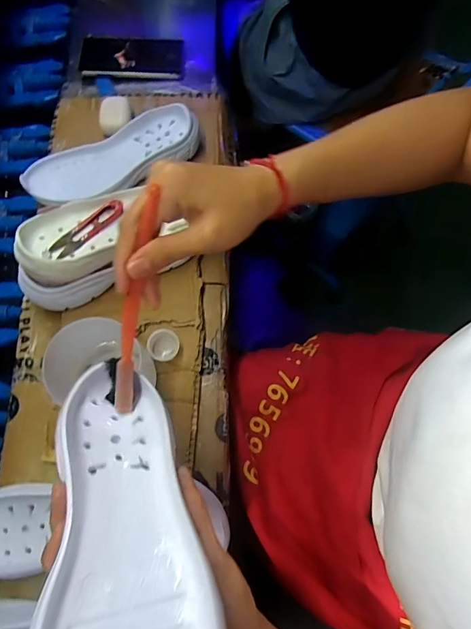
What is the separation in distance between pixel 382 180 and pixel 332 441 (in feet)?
0.845

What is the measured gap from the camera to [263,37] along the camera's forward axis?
80.4cm

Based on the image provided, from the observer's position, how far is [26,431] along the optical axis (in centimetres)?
42.9

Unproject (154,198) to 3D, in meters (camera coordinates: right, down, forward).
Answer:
(-0.052, -0.072, 0.255)

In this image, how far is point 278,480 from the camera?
445mm

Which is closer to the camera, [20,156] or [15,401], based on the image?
[15,401]

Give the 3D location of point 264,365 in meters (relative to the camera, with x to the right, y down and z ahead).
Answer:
(0.036, 0.068, 0.525)

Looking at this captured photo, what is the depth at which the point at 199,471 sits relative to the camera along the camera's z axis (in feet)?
1.377

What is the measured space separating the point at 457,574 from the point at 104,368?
0.854 ft

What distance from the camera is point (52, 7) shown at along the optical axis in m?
0.753

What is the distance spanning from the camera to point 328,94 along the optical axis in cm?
83.5

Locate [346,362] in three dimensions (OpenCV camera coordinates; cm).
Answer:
(13.3, 6.0, 49.8)

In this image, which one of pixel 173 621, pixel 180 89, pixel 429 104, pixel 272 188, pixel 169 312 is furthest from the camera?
pixel 180 89

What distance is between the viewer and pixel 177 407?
1.412 ft

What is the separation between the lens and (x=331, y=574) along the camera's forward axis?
39.1 cm

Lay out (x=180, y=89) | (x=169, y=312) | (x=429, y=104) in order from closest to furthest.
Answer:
(x=429, y=104), (x=169, y=312), (x=180, y=89)

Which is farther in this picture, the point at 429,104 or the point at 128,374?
the point at 429,104

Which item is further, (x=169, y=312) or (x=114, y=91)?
(x=114, y=91)

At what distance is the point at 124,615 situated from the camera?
0.201 metres

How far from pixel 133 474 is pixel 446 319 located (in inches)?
47.83

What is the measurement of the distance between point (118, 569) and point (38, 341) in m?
0.319

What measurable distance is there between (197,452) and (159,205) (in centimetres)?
27.5

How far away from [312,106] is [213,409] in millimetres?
691
